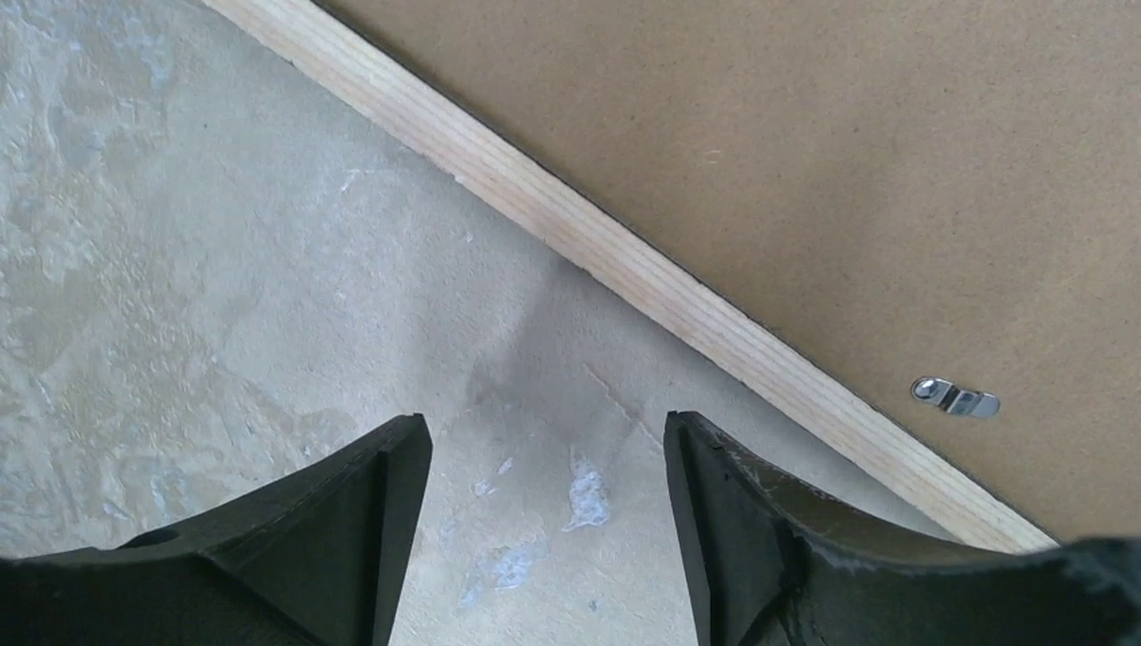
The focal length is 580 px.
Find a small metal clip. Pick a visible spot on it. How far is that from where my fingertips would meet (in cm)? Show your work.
Where the fingertips would meet: pixel (548, 426), depth: about 14.8 cm
Small metal clip: pixel (961, 403), depth: about 15.7 cm
Ahead = object depth - fingertip depth = 15.7 - 14.8 = 0.9 cm
Right of the fingertips: about 11.3 cm
Down from the fingertips: about -0.5 cm
Straight-line distance = sqrt(ahead^2 + right^2 + down^2) = sqrt(0.9^2 + 11.3^2 + (-0.5)^2) = 11.3 cm
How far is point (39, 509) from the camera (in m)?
0.190
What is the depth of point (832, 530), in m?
0.075
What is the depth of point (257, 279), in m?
0.165
